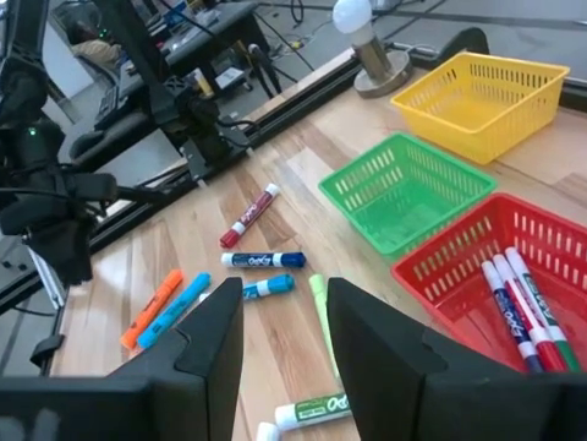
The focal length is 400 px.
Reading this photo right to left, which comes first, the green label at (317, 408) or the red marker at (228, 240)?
the green label

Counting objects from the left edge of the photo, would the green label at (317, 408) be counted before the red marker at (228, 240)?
no

